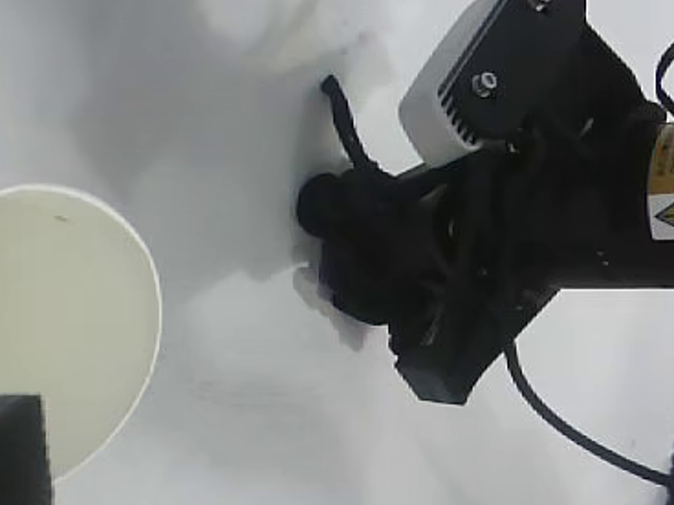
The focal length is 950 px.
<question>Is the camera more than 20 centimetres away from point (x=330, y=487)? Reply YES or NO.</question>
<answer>YES</answer>
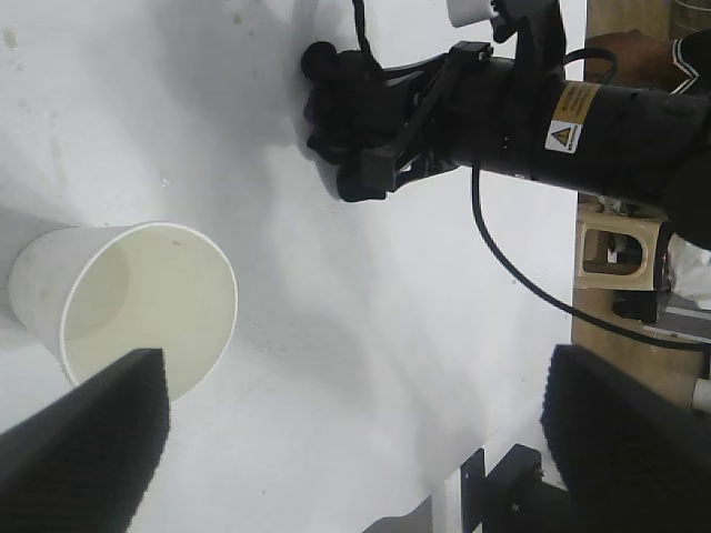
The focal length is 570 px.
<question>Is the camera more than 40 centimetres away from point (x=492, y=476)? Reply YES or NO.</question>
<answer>YES</answer>
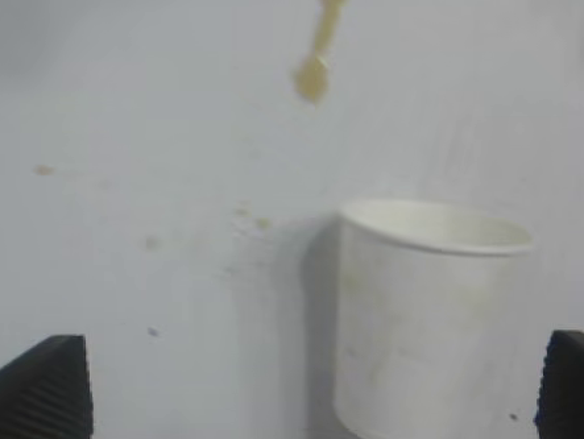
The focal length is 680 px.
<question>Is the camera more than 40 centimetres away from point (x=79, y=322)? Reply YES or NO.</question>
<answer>NO</answer>
